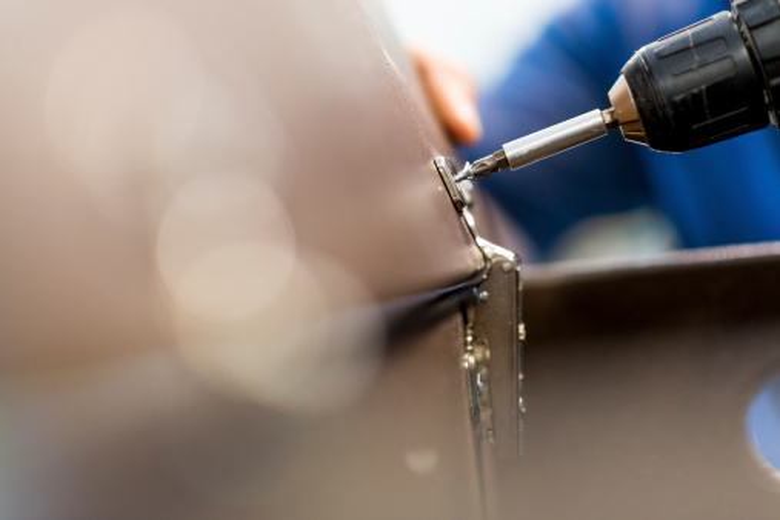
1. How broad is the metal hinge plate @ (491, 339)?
approx. 0.026m
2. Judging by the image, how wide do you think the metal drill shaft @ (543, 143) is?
approx. 0.011m
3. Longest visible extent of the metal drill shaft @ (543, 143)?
approx. 0.070m
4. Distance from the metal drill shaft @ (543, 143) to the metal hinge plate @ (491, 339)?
approx. 0.102m
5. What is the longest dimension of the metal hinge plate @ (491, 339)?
approx. 0.141m
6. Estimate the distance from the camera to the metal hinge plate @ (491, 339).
approx. 0.477m
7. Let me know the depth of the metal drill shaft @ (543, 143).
approx. 0.423m
